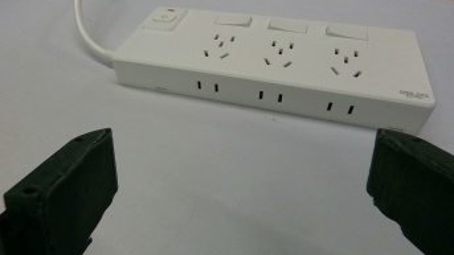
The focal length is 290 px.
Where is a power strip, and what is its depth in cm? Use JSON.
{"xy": [273, 62], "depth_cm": 19.5}
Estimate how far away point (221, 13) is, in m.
0.25
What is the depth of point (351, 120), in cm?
18.5
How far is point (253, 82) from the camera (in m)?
0.19
